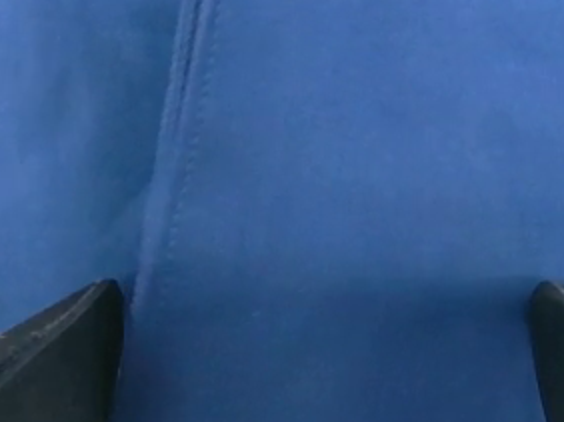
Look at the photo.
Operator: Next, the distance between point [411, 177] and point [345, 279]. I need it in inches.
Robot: Around 0.8 in, point to point.
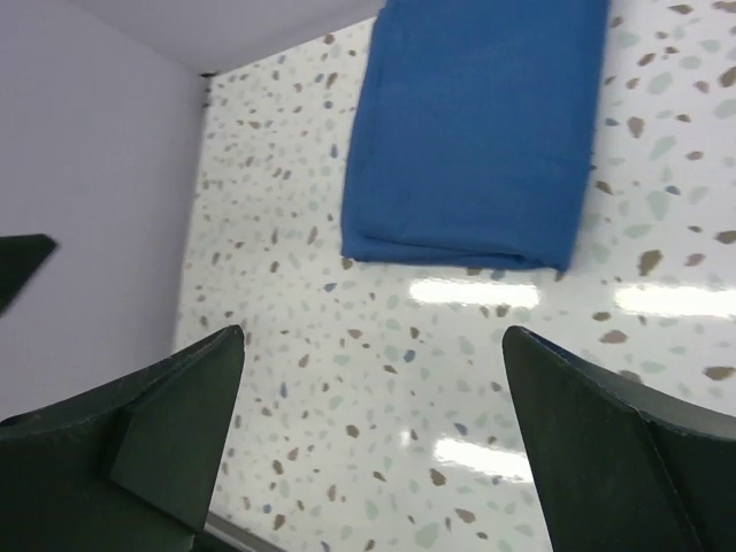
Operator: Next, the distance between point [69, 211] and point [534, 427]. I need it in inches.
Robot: Around 30.0 in, point to point.
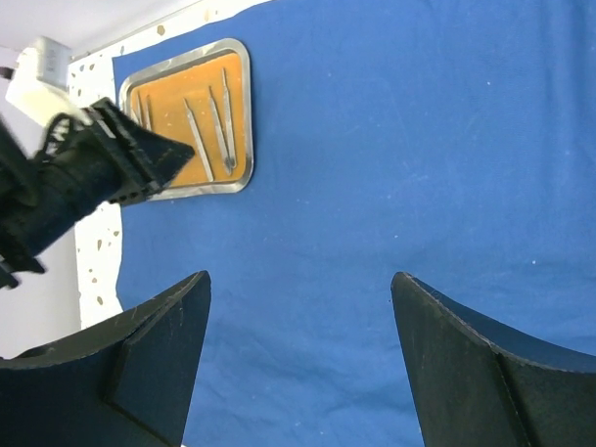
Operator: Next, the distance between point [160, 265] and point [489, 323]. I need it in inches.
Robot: Around 21.6 in, point to point.
